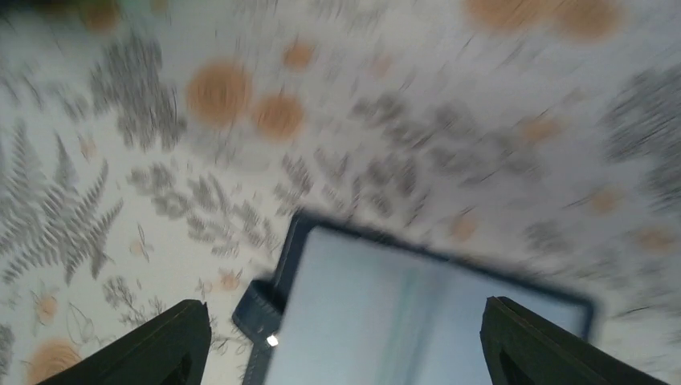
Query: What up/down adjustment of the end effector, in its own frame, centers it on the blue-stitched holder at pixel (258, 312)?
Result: You'd move 5.8 cm down.
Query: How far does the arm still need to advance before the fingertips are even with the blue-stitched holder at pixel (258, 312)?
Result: Around 6.1 cm forward.
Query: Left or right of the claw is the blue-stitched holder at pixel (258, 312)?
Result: It's left for the blue-stitched holder at pixel (258, 312).
